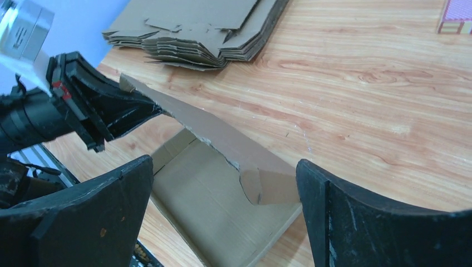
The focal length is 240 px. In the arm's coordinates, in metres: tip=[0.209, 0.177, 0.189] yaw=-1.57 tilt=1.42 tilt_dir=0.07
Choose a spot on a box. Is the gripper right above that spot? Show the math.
Box: pixel (225, 197)
Where the gripper would land: (287, 214)
Offset right in the picture ≈ -0.084 m
Offset up in the picture ≈ 0.030 m
Picture right, in the arm's axes = (cos(yaw), sin(yaw)) = (cos(-1.57), sin(-1.57)) = (0.001, -1.000)
Picture up, in the arm's axes = (-sin(yaw), cos(yaw)) = (1.000, 0.001)
Move = offset right × picture right + offset up × picture up = -0.084 × (0.001, -1.000) + 0.030 × (1.000, 0.001) = (0.030, 0.084) m
Goal = tip + move = (0.209, 0.177) + (0.030, 0.084) = (0.239, 0.261) m
Distance to move = √(0.030² + 0.084²) = 0.089 m
Lined up (within 0.02 m)? 0.089 ≥ 0.02, so no
